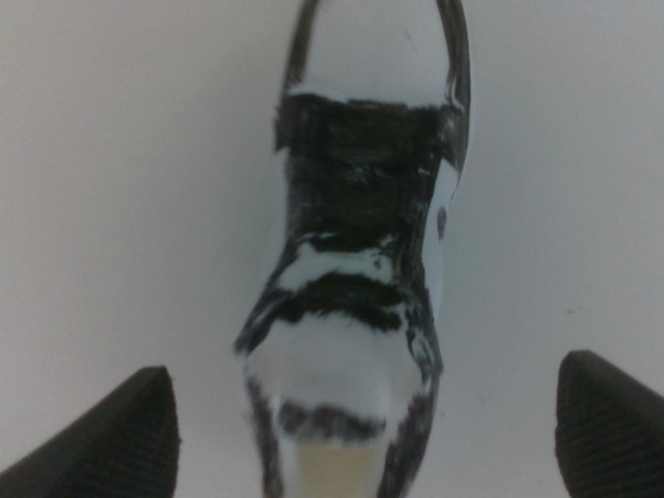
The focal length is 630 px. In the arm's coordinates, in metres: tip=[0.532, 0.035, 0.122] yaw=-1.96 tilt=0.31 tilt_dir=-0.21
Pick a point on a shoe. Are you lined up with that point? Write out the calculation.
Shoe: at (357, 263)
Spot straight below the gripper: (373, 379)
Gap right in the picture: about -0.003 m
Gap up in the picture: about 0.026 m
Picture right, in the arm's axes = (cos(yaw), sin(yaw)) = (cos(-1.96), sin(-1.96)) = (-0.379, -0.925)
Picture up, in the arm's axes = (-sin(yaw), cos(yaw)) = (0.925, -0.379)
Move = gap right * picture right + gap up * picture up = -0.003 * (-0.379, -0.925) + 0.026 * (0.925, -0.379) = (0.025, -0.007) m
New position = tip + move = (0.532, 0.035) + (0.025, -0.007) = (0.557, 0.028) m
Length of the move = sqrt(0.025^2 + (-0.007)^2) = 0.026 m
Lined up (within 0.02 m)? 0.026 >= 0.02, so no
